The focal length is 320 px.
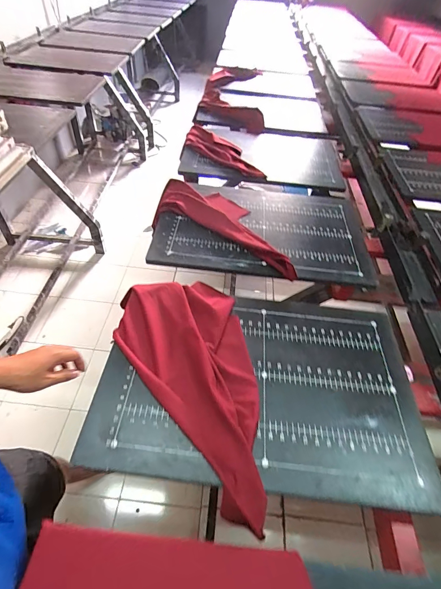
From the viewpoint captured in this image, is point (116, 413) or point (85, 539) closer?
point (85, 539)

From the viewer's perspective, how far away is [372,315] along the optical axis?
77.0cm

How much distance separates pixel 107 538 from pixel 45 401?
121.0 cm

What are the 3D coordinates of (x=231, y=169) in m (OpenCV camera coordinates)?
(0.043, -0.476, 1.227)

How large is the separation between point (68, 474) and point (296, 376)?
3.284ft

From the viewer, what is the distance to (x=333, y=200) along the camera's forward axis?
3.724ft

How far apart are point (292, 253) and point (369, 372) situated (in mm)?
366

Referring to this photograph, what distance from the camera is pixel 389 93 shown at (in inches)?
86.85

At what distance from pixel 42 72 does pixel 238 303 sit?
7.362ft

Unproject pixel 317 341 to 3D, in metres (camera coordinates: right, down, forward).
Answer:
(0.211, 0.102, 0.701)

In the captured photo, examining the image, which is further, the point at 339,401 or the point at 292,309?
the point at 292,309

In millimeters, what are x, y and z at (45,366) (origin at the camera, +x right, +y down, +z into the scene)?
(-280, 115, 507)

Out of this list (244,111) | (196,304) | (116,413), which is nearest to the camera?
(116,413)

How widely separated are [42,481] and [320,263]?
78.5 cm

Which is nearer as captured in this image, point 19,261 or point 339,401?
point 339,401

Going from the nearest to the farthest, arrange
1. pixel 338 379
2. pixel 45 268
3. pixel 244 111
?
pixel 338 379
pixel 244 111
pixel 45 268

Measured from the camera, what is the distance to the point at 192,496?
1.249 meters

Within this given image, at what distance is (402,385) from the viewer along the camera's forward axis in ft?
2.158

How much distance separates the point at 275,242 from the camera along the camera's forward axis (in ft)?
3.113

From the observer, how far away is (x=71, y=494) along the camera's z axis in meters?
1.230

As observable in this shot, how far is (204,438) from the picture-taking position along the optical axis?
53.6cm

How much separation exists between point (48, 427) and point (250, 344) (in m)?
1.228

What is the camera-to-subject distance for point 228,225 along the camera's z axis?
93.0 cm
